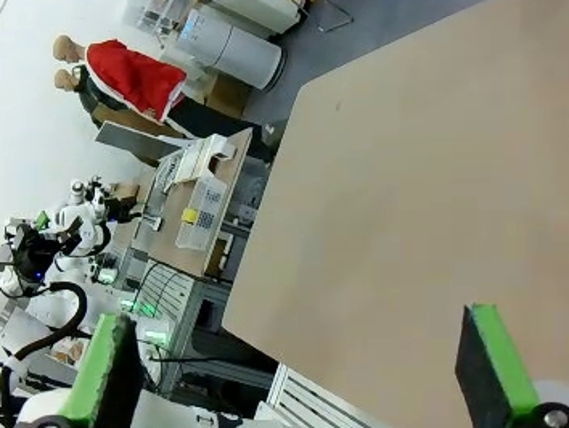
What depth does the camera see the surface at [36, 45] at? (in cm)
387 cm
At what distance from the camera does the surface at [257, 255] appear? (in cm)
124 cm
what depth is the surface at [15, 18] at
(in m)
3.78 m
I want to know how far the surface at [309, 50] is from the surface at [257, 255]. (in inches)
126 in
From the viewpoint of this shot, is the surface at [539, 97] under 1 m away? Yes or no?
Yes
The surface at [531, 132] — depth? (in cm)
61 cm
